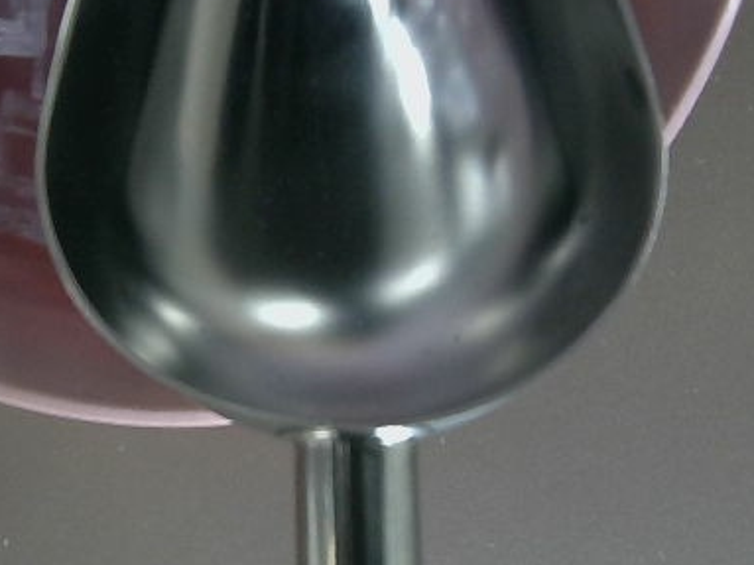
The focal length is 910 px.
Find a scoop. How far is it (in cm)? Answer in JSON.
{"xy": [355, 162], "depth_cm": 12.1}
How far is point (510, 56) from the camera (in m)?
0.13
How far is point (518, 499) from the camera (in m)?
0.27
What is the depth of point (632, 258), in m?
0.14
